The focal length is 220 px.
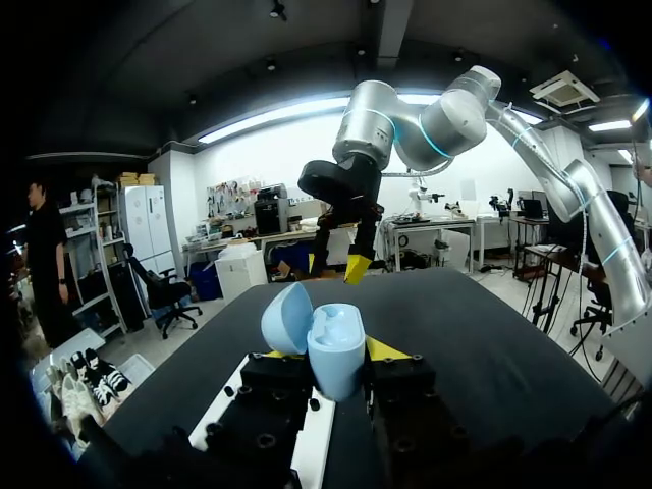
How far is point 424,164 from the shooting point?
342 mm

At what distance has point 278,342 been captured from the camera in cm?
8.6

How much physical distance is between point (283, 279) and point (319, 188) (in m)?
2.385

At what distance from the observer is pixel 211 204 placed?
3.196m

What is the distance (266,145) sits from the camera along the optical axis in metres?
2.946

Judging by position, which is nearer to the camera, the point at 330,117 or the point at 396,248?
the point at 396,248

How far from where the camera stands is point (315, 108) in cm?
240.3

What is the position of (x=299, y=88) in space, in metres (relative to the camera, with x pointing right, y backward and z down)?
(-0.580, -2.254, -2.327)

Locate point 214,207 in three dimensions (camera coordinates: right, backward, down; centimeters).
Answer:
(-219.5, -320.1, -85.7)

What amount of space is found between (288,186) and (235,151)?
1.240 m

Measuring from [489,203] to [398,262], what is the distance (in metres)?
1.646

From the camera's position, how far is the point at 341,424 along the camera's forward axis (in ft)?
0.604

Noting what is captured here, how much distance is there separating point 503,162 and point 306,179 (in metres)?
3.799

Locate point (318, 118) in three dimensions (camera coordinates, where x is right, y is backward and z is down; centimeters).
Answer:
(-34.8, -280.4, -212.1)

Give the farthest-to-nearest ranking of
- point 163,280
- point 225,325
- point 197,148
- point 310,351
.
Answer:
1. point 197,148
2. point 163,280
3. point 225,325
4. point 310,351

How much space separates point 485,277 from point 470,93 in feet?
8.753

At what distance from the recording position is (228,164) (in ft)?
10.014

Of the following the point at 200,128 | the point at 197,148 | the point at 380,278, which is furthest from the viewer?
the point at 197,148

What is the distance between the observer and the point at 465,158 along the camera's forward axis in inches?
102.87

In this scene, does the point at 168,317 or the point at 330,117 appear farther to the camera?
the point at 330,117

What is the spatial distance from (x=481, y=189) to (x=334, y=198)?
3.328 m

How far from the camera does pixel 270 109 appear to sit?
2405 mm

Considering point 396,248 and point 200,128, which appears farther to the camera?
point 200,128
